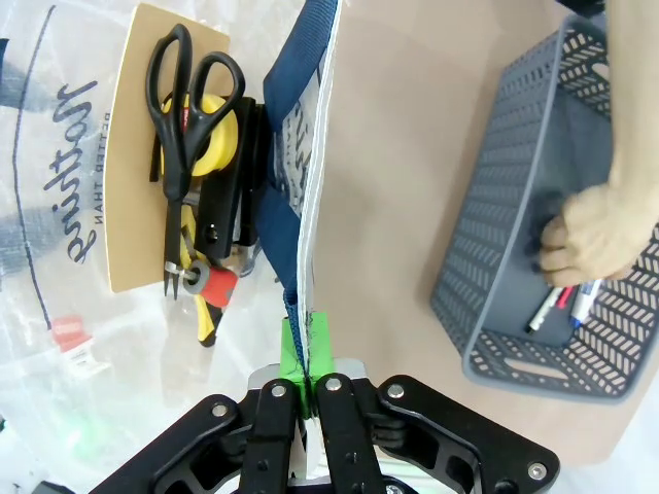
Estimate the camera's range to the point at column 266, row 404. [cm] Use a full sentence.
=> Seen from the camera, the point at column 266, row 404 lies at a depth of 9.7 cm.
From where the camera sits, does the point at column 405, row 254 lie nearer than the point at column 287, row 388? Reply YES or NO.
=> NO
Work out how far the point at column 250, row 320 is from the camera's viewpoint. [cm] Use a full sentence.
=> Judging by eye, the point at column 250, row 320 is 37.5 cm from the camera.
Estimate depth: the point at column 165, row 440. [cm] Use a full sentence.
=> Seen from the camera, the point at column 165, row 440 lies at a depth of 8.2 cm.
Find which of the point at column 301, row 391 and the point at column 393, row 126 lies farther from the camera. Use a full sentence.
=> In terms of distance to the camera, between the point at column 301, row 391 and the point at column 393, row 126 the larger belongs to the point at column 393, row 126.
Let me check the distance from the point at column 165, row 440 to the point at column 250, row 320. [cm] Use a full sentence.
=> The estimated distance from the point at column 250, row 320 to the point at column 165, row 440 is 29.6 cm.
